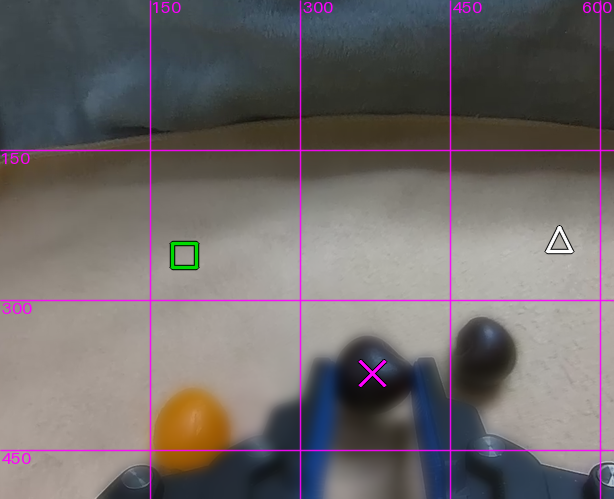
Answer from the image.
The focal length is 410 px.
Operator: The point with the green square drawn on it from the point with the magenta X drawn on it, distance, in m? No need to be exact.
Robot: ~0.10 meters
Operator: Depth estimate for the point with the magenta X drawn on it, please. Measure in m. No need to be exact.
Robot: ~0.11 meters
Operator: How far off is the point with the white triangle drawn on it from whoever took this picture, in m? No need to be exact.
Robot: ~0.18 meters
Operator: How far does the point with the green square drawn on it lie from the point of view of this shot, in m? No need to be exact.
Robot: ~0.17 meters
